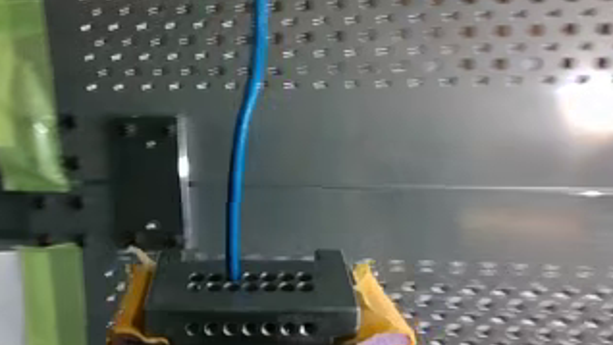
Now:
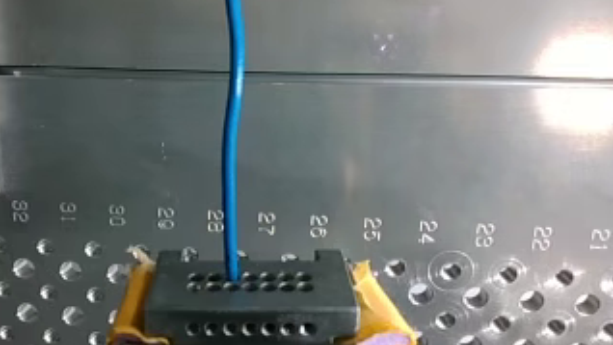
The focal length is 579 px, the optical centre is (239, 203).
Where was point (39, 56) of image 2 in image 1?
[216, 177]
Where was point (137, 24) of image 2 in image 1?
[269, 160]
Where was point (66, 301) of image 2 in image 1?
hidden
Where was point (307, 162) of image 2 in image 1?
[360, 230]
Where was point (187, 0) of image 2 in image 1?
[296, 149]
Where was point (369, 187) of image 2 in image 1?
[393, 243]
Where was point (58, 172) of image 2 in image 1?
[223, 237]
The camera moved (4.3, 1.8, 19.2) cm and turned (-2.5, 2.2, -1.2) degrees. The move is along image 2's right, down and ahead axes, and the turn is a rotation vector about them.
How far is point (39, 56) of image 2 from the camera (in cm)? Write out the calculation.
In image 1: (216, 177)
Lens distortion: small
Corrected for the turn = (216, 177) rotated by (2.5, -2.2, 1.2) degrees = (194, 151)
Shift in x = 194 − 39 = 155 px
Pixels from centre = 194 − 239 = -45 px
Depth = (focal length × move right − pixels from centre × move ahead) / shift = (579 × 4.3 − (-45) × 19.2) / 155 = (2489.7 − (-864)) / 155 = 3353.7 / 155 = 21.6 cm
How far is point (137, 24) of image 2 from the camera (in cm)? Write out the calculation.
In image 1: (269, 160)
Lens distortion: small
Corrected for the turn = (269, 160) rotated by (2.5, -2.2, 1.2) degrees = (248, 135)
Shift in x = 248 − 137 = 111 px
Pixels from centre = 248 − 239 = 9 px
Depth = (focal length × move right − pixels from centre × move ahead) / shift = (579 × 4.3 − 9 × 19.2) / 111 = (2489.7 − 172.8) / 111 = 2316.9 / 111 = 20.9 cm
